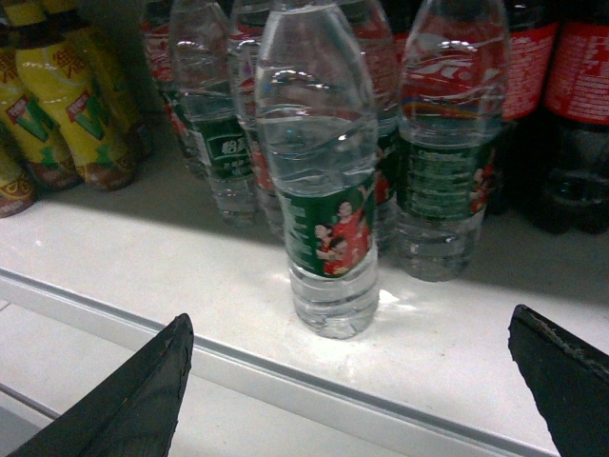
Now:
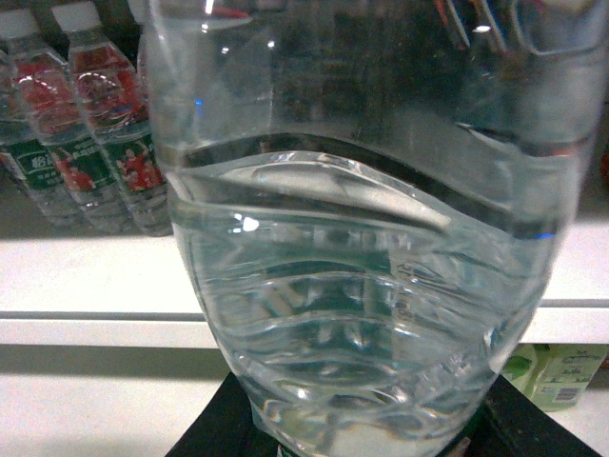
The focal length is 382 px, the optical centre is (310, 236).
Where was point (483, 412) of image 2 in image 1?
on the gripper
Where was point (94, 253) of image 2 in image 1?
[271, 267]
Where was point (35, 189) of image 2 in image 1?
[216, 178]
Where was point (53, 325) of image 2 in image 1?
[227, 361]
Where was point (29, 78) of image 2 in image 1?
[251, 42]
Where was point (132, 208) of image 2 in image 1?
hidden
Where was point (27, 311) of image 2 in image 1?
[198, 334]
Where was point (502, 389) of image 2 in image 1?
on the gripper
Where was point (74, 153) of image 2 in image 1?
hidden
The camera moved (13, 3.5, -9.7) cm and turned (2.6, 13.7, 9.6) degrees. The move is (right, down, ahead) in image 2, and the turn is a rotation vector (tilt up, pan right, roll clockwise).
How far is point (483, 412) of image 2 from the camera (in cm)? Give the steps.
Same point in image 1: it moves with the camera, so can't triangulate
Depth ≈ 6.8 cm
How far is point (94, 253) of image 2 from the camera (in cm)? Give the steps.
Same point in image 1: (271, 267)
Lens distortion: small
Without the rotation = (271, 267) rotated by (-2.6, -13.7, -9.6) degrees = (182, 301)
Shift in x = 182 − 94 = 88 px
Pixels from centre = 182 − 310 = -128 px
Depth = (focal length × move right − pixels from centre × move ahead) ÷ shift = (382 × 13 − (-128) × (-9.7)) ÷ 88 = (4966 − 1241.6) ÷ 88 = 3724.4 ÷ 88 = 42.3 cm
